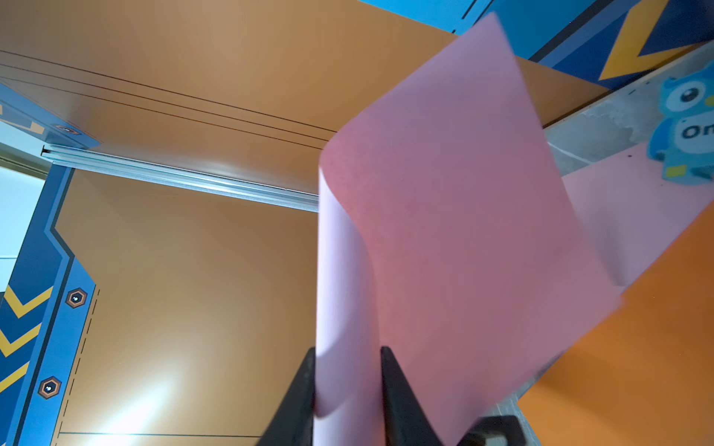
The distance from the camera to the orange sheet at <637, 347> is 18.1 cm.
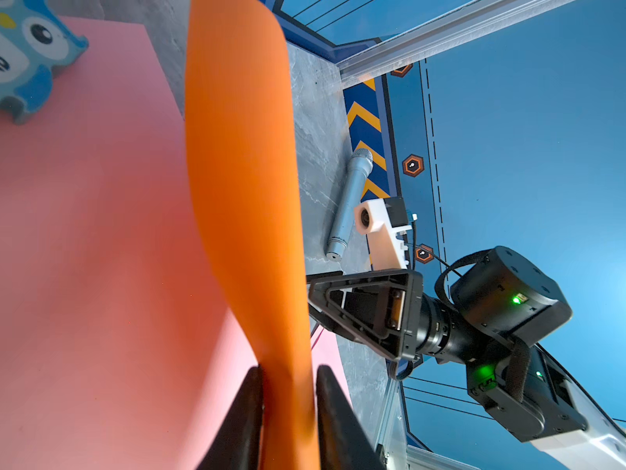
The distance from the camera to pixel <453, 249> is 62.3 cm.
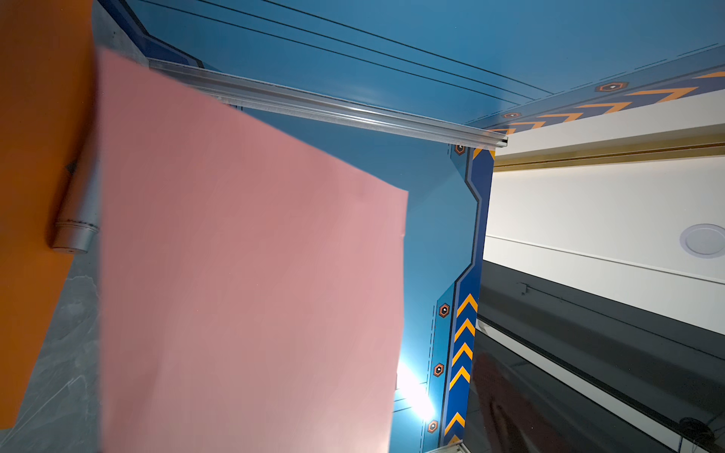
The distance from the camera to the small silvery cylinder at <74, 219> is 25.2 cm.
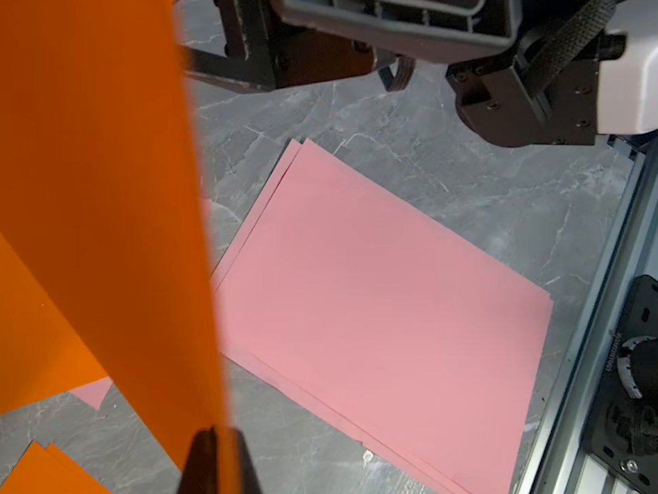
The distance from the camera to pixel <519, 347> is 53.7 cm.
